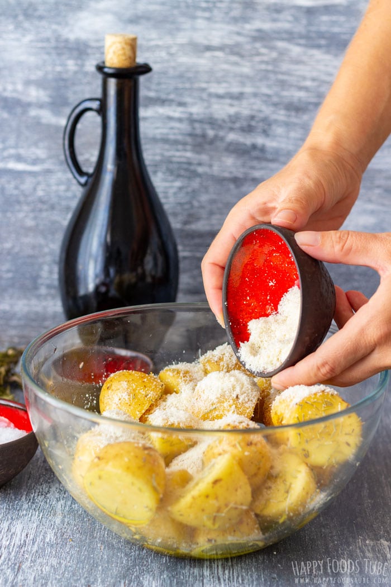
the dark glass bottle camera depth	77.7 centimetres
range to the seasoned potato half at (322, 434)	51.2 centimetres
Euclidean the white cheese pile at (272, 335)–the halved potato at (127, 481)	15.1 centimetres
